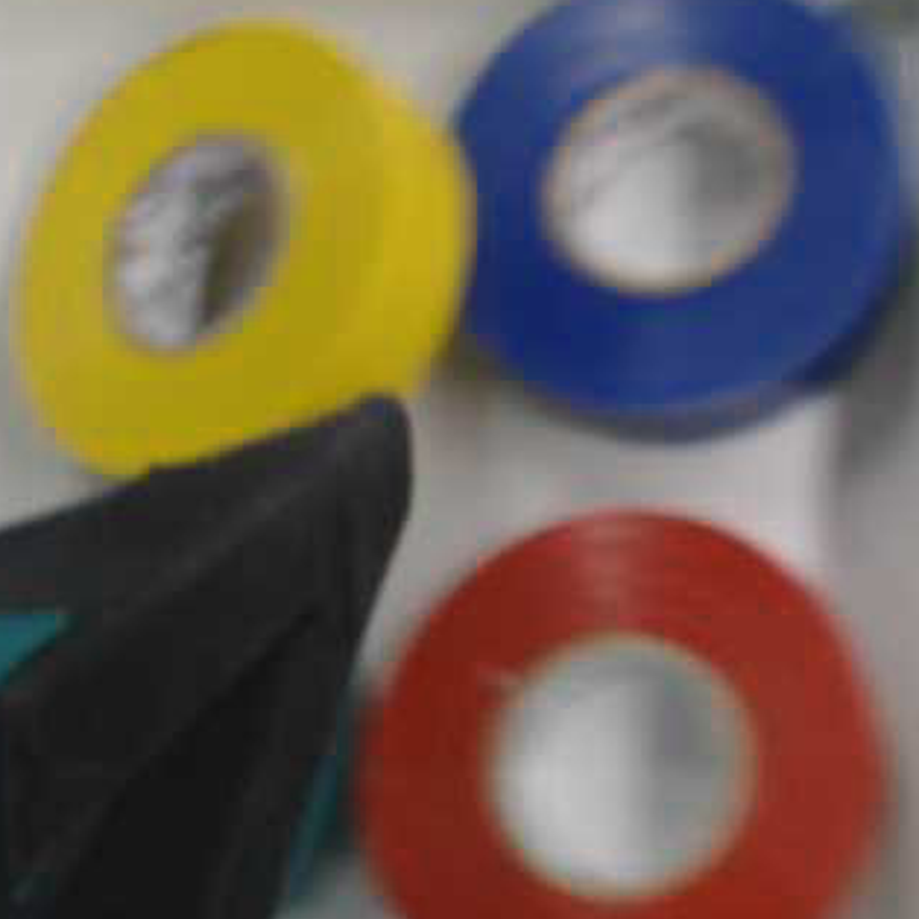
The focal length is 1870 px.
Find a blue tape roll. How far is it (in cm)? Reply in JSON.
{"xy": [689, 358], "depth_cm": 27.2}
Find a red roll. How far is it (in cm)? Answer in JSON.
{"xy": [674, 583], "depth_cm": 26.3}
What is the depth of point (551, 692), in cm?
26.7
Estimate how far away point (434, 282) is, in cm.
27.4
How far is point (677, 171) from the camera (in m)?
0.287
